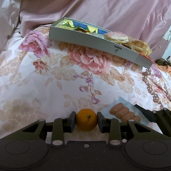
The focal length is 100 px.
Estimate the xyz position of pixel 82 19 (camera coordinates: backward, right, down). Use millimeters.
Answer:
(-455, -19, -368)

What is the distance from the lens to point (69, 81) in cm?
22.6

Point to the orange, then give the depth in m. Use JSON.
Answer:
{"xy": [86, 119], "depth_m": 0.127}

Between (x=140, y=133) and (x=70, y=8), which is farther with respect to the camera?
(x=70, y=8)

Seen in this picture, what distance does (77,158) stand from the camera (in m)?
0.04

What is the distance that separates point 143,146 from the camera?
0.156 ft

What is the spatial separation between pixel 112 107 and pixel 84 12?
0.52m

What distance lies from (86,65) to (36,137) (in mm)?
247

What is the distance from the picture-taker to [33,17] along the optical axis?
0.899ft

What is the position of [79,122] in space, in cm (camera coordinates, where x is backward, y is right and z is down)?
(-12.8, -0.8, 5.0)

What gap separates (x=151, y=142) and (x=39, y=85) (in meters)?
0.20

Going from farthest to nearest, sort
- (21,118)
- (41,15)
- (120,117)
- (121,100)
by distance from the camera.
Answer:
(41,15), (121,100), (120,117), (21,118)

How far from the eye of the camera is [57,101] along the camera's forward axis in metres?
0.17

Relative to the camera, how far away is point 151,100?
28.8cm

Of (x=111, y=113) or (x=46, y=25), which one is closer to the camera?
(x=111, y=113)

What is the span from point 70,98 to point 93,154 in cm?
14.6

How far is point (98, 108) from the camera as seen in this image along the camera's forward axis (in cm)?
20.0

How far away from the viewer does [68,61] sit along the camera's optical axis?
0.27 m

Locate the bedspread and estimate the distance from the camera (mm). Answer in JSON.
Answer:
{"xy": [45, 81], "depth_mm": 198}
